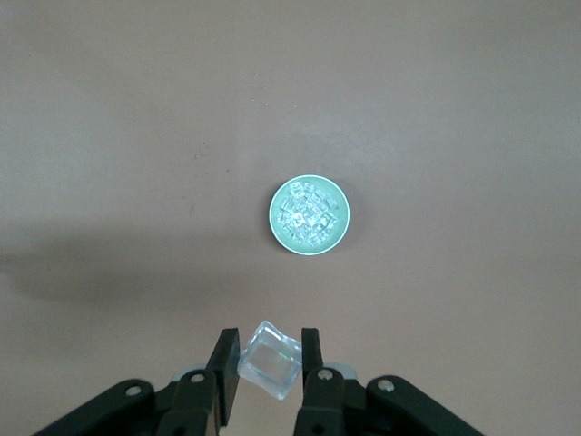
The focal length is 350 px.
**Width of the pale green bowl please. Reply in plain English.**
The width of the pale green bowl is 5.4 inches.

